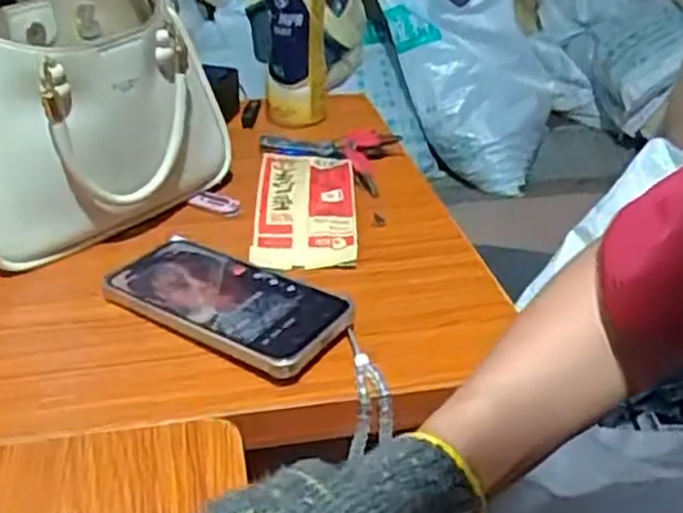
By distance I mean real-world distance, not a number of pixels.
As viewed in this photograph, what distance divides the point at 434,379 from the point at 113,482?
19.7cm

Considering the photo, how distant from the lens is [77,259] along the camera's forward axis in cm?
55.6

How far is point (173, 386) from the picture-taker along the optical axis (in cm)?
45.4

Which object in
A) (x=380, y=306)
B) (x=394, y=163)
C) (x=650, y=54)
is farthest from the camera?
(x=650, y=54)

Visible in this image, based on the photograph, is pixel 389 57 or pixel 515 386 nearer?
pixel 515 386

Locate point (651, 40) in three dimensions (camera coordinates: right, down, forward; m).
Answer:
(0.846, -0.591, 2.054)

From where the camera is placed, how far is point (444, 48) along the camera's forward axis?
5.898ft

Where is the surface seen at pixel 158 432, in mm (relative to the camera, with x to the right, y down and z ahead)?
(-102, 98, 418)

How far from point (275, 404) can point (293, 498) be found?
0.638ft

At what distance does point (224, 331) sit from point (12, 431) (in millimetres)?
135

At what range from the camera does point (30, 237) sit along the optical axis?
1.749 feet

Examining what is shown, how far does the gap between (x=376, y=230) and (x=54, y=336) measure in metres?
0.267

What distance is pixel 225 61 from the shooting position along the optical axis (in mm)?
1859

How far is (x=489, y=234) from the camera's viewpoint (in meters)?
1.708

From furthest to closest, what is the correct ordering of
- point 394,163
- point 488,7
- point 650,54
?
point 650,54, point 488,7, point 394,163

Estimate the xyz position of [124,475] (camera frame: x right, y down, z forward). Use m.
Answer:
(-0.114, 0.114, 0.393)

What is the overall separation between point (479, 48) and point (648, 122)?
516 mm

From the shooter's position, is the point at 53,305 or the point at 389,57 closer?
the point at 53,305

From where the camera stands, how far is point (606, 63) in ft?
6.838

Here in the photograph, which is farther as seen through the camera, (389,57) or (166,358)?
(389,57)

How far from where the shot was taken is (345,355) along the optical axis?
1.580 ft

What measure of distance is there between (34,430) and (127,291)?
0.116 meters

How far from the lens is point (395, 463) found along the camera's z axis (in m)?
0.276
